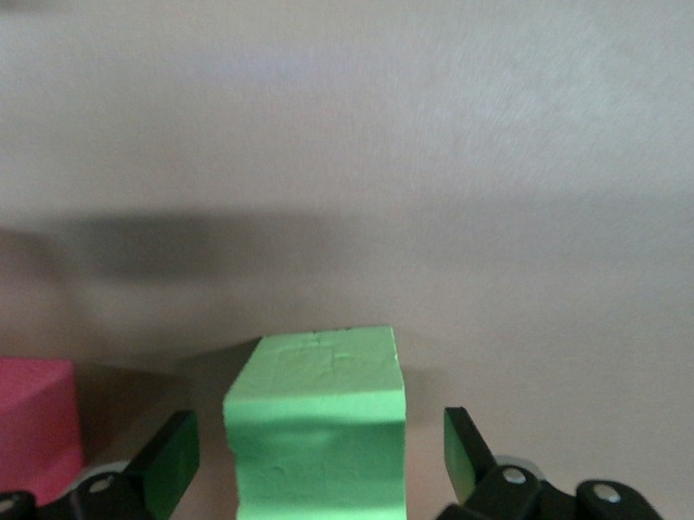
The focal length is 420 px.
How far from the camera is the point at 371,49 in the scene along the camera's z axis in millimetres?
167

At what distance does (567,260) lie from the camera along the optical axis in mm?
186

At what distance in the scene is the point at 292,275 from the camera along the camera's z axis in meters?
0.19

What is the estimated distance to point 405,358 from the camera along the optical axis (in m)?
0.20

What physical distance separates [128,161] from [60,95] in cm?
3.7

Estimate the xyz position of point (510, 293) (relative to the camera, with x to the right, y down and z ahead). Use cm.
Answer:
(7.3, 1.4, 18.9)

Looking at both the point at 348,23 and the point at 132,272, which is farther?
the point at 132,272

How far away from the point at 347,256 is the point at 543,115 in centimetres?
10.1

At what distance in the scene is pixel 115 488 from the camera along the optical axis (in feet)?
0.33

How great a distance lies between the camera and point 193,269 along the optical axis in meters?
0.19

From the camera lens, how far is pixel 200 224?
0.597ft

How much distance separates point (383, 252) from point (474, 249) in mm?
40

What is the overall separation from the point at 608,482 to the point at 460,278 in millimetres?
101

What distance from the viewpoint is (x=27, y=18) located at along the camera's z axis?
164 millimetres

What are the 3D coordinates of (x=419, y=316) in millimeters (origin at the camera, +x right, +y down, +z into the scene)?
(32, 25, 191)

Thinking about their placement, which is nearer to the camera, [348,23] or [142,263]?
[348,23]

